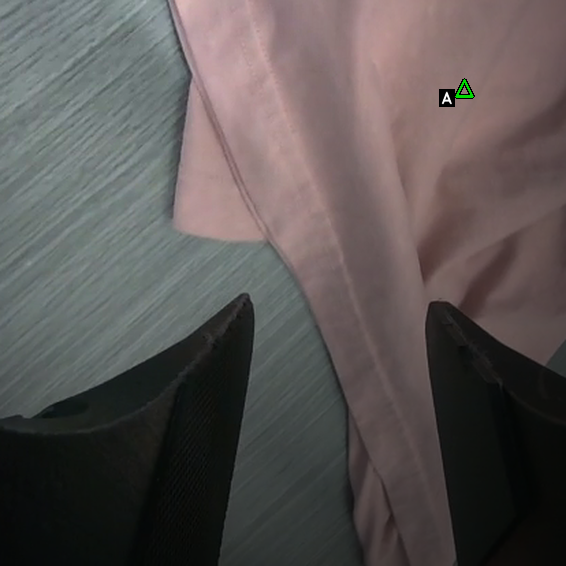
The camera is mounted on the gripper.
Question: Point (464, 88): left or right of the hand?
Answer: Easy: right.

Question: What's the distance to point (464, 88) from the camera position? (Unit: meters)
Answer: About 0.201 meters from the camera.

